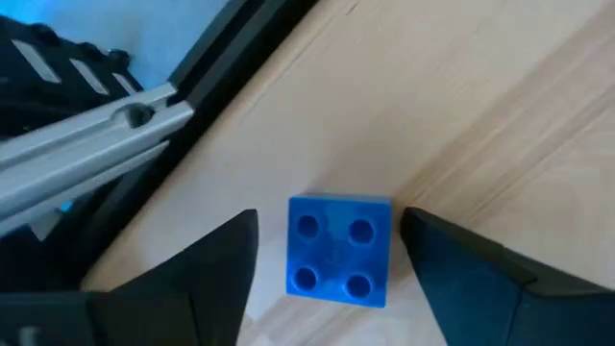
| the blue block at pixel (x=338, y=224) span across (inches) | 1.2 |
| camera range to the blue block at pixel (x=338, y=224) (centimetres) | 9.5 |
